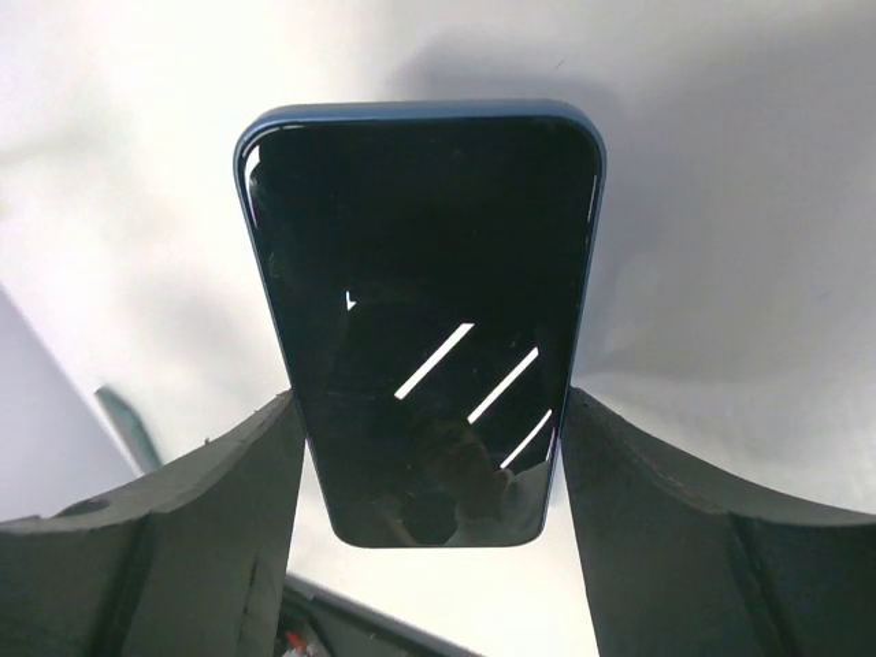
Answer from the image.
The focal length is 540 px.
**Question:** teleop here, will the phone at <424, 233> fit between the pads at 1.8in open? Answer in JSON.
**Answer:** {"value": false}

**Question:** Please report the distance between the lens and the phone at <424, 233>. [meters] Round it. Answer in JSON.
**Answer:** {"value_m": 0.10}

